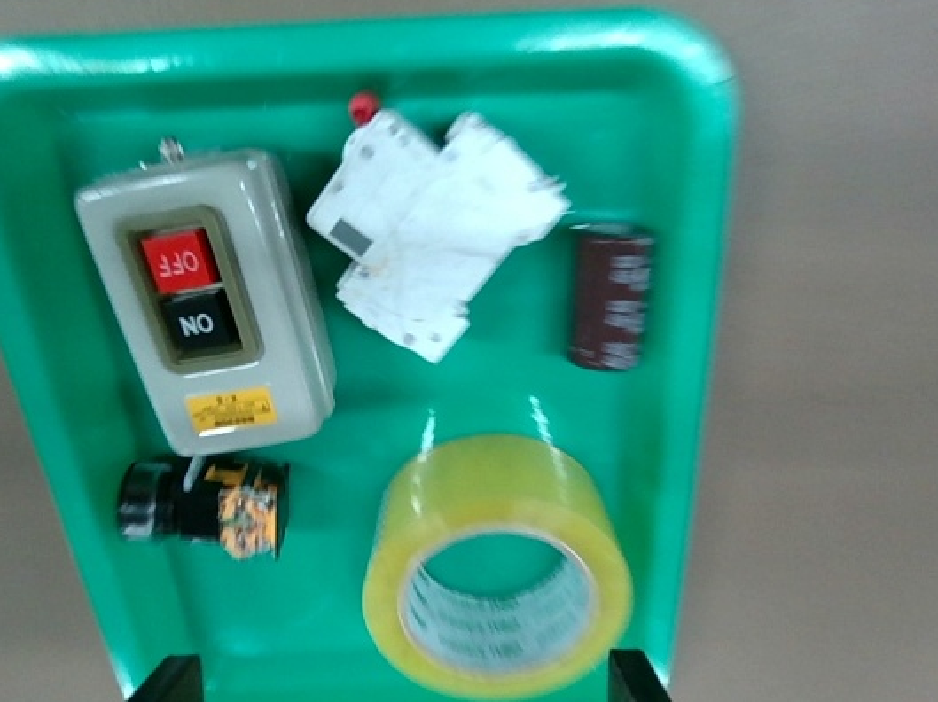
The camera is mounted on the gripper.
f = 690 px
Determine the physical width of the yellow tape roll. Round it.
Answer:
4 in.
Can you estimate how far the green tray at pixel (617, 96) is from the yellow tape roll at pixel (465, 646)? Round it.
Answer:
9 in.
